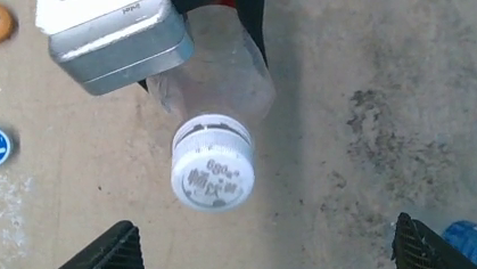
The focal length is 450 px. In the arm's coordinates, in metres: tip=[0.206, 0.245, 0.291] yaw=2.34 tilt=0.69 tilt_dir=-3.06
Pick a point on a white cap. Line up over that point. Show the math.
White cap: pixel (213, 165)
Spot straight below the gripper: (173, 181)
Error right in the picture ≈ 0.013 m
Error up in the picture ≈ 0.006 m
Picture right, in the arm's axes = (cos(yaw), sin(yaw)) = (cos(2.34), sin(2.34)) = (-0.696, 0.718)
Picture up, in the arm's axes = (-sin(yaw), cos(yaw)) = (-0.718, -0.696)
Move = error right × picture right + error up × picture up = 0.013 × (-0.696, 0.718) + 0.006 × (-0.718, -0.696) = (-0.013, 0.005) m
Goal = tip + move = (0.206, 0.245) + (-0.013, 0.005) = (0.193, 0.250) m
Length of the move = √((-0.013)² + 0.005²) = 0.014 m
Lined up before the move (within 0.02 m)? 0.014 < 0.02, so yes
